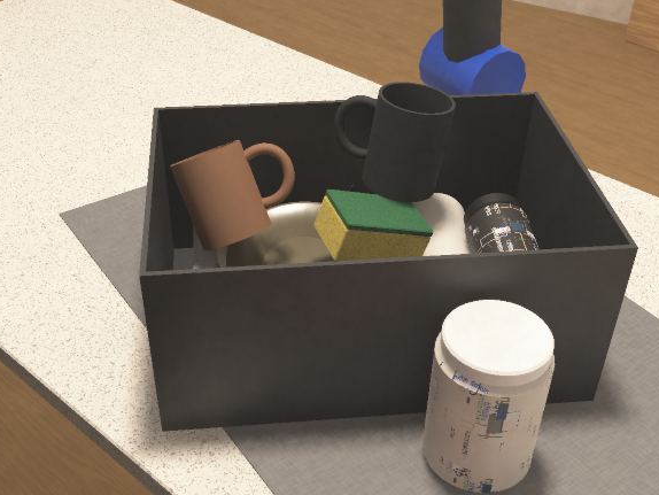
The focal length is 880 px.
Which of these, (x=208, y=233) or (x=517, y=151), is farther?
(x=517, y=151)

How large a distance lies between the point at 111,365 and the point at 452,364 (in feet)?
1.11

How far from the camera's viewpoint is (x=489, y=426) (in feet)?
2.13

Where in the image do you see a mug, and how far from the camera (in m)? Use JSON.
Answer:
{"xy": [401, 139], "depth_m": 0.790}

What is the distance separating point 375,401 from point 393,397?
1.5cm

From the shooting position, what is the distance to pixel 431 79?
3.349 feet

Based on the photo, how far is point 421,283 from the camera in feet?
2.23

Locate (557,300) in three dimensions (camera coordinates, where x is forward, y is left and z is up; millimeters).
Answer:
(707, -182, -42)

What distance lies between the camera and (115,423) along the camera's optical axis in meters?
0.76

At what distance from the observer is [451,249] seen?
0.84 m

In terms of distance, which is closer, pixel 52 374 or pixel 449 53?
pixel 52 374

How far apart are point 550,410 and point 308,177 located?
1.099 feet

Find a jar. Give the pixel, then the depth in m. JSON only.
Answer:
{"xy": [487, 394], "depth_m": 0.631}

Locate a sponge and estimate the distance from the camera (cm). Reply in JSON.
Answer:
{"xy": [370, 226], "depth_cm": 77.0}

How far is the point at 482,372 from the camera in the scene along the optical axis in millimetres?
625

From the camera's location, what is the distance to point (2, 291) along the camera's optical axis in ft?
2.94

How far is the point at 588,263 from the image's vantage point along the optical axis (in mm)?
687

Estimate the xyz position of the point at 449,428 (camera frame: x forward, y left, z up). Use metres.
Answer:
(0.670, -0.091, -0.138)

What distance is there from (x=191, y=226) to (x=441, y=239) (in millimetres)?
268
